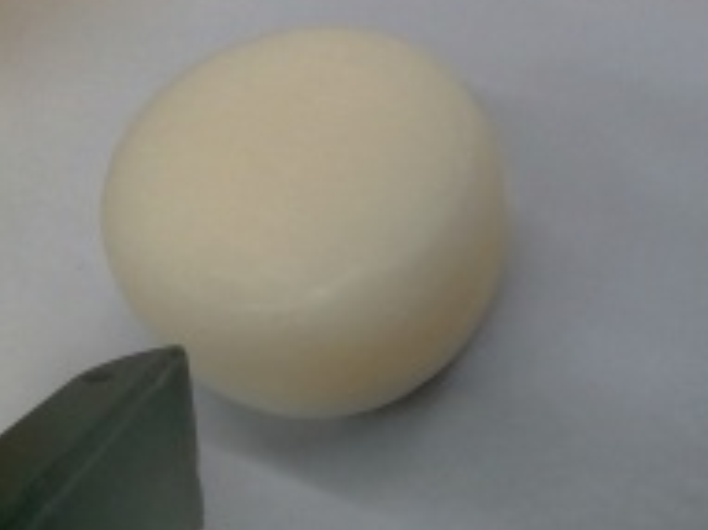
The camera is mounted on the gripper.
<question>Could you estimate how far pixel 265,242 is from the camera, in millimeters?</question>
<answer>126</answer>
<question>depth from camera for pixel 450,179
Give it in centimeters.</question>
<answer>12.7</answer>
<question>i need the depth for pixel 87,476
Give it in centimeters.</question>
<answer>7.3</answer>
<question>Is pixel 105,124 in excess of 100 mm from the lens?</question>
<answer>yes</answer>
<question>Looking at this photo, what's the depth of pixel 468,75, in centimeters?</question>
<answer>18.2</answer>
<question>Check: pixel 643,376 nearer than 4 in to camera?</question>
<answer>no</answer>
